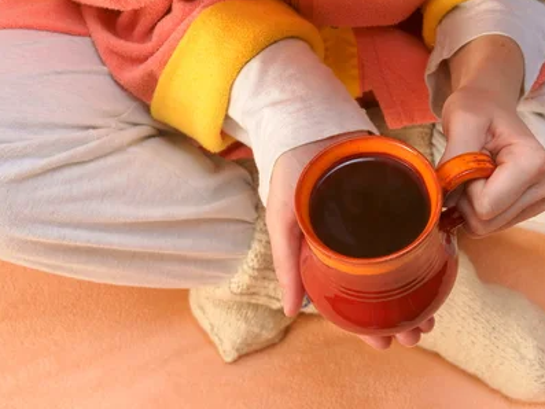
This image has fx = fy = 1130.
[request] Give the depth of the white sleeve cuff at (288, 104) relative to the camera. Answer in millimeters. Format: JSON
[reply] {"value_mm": 803}
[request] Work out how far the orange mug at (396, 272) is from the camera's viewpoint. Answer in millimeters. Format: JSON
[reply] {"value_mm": 666}
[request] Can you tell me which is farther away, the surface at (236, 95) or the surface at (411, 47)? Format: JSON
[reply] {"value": "surface at (411, 47)"}
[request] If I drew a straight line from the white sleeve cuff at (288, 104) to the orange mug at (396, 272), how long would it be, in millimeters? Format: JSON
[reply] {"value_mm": 190}
